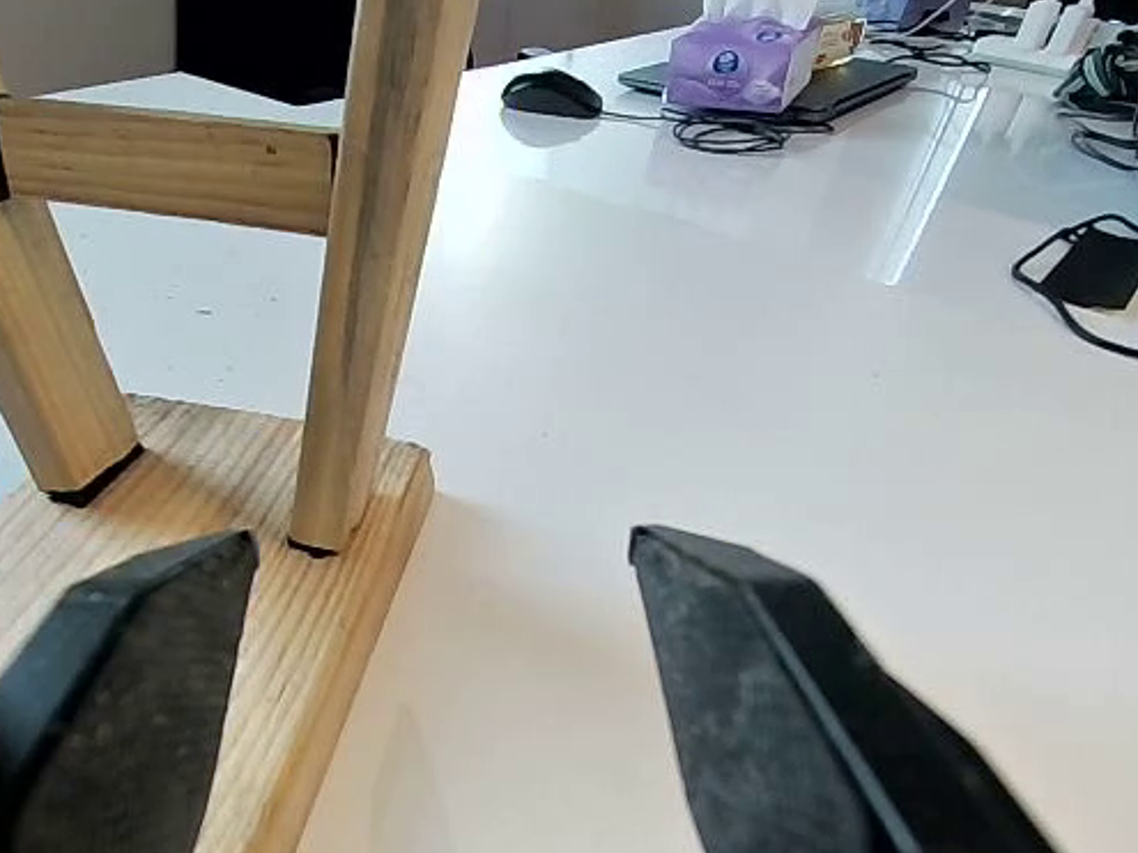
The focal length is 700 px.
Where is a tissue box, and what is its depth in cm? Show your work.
Location: (748, 65)
Opposite edges: (671, 62), (813, 68)
Size in the image = sqrt((813 - 671)**2 + (68 - 62)**2) = 142 px
Physical size ~ 13.7 cm
Depth = focal length * physical size / size in the image = 700 * 13.7 / 142 = 67.5 cm
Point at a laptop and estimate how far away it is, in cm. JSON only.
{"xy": [851, 86], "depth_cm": 73.1}
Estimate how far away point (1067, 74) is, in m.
0.775
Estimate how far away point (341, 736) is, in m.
0.184
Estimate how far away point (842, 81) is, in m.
0.738
